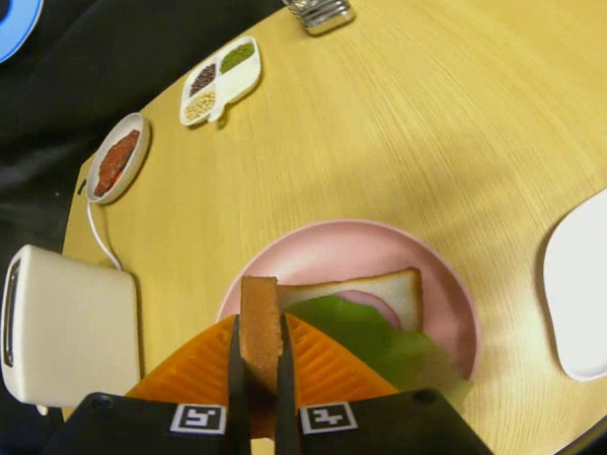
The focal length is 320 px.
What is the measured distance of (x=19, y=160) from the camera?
63.3cm

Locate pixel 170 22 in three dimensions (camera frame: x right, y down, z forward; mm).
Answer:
(-235, -429, 441)

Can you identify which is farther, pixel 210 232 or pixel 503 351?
pixel 210 232

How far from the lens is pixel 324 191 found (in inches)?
11.40

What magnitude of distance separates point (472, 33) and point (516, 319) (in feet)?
1.010

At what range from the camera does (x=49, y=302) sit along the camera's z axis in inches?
9.66

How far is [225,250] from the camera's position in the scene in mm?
328

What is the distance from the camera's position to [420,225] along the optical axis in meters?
0.233

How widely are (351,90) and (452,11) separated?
0.179 m

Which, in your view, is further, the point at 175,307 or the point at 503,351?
the point at 175,307

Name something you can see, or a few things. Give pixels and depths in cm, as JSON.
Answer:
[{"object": "wooden table", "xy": [463, 101], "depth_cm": 23.9}, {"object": "leafy greens", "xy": [374, 338], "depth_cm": 19.0}, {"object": "pink plate", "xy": [354, 254], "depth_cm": 23.7}, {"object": "white toaster", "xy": [68, 328], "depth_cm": 25.4}]

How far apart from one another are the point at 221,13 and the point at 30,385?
69.8 centimetres

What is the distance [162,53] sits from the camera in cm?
50.5

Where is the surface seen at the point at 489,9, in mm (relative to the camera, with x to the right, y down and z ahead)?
(226, -267, 236)

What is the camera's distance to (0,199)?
26.76 inches

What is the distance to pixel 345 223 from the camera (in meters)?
0.235

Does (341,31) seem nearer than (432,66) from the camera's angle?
No

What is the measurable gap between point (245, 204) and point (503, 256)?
0.824ft
